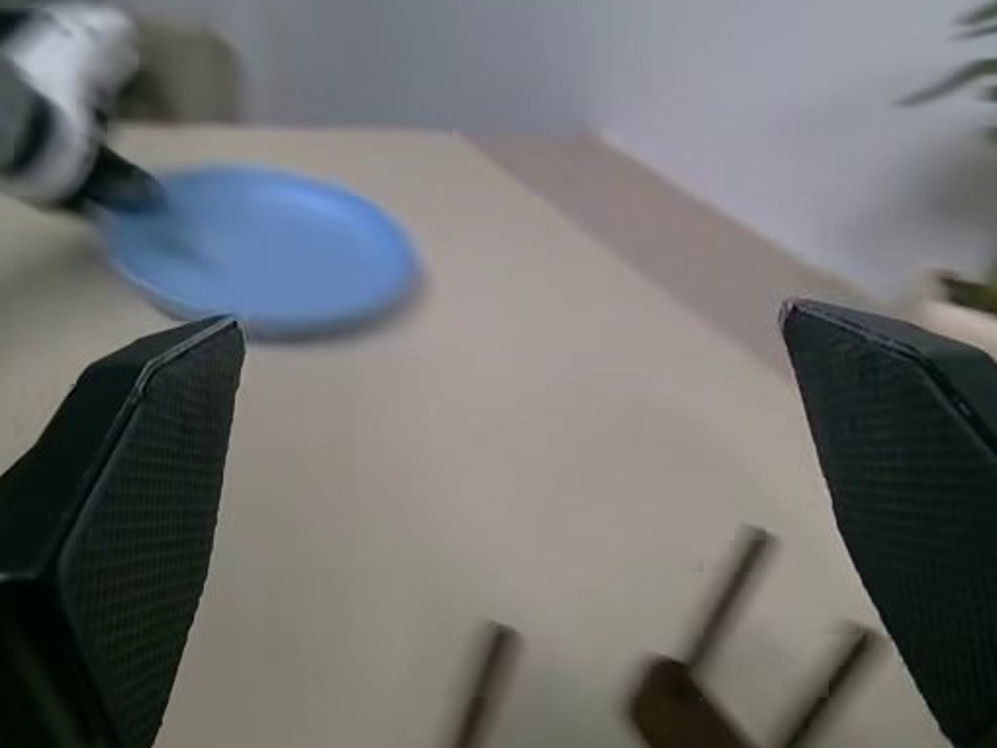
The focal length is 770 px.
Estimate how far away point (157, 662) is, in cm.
7.1
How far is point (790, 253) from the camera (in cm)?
69.5
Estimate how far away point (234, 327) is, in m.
0.10
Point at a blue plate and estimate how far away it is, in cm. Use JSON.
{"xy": [202, 265], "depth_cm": 48.4}
